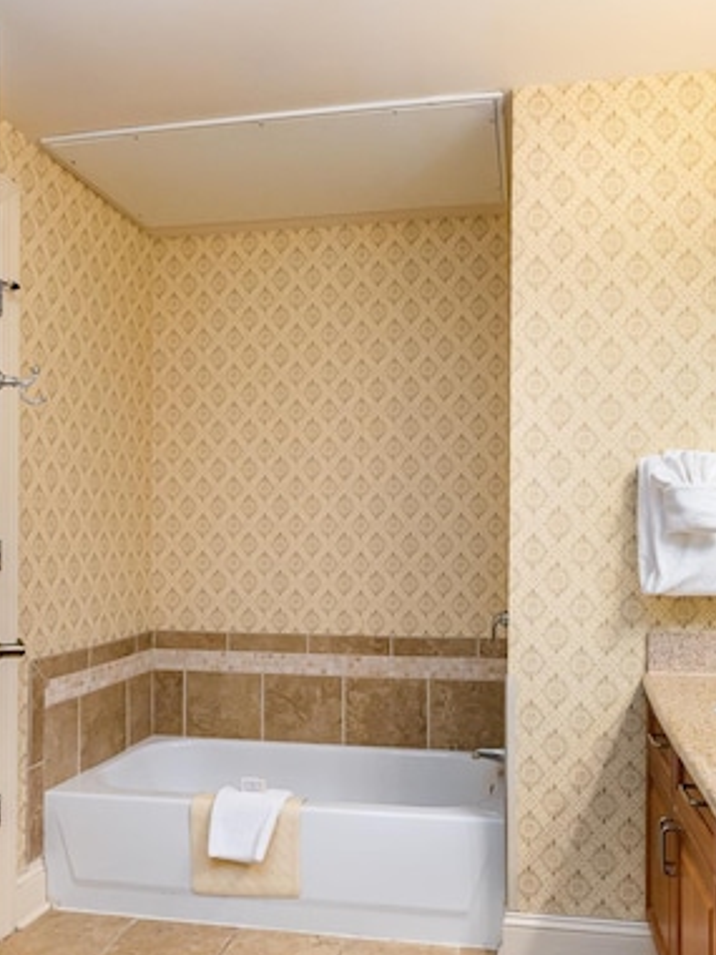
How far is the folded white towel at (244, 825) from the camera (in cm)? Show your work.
Edges: (212, 799), (290, 798)
Actual size ≈ 23.8 cm
Size in the image = √((290 - 212)² + (799 - 798)²) = 78 px
Focal length ≈ 820 px
Distance from the camera = focal length × actual size / size in the image = 820 × 23.8 / 78 = 250.2 cm
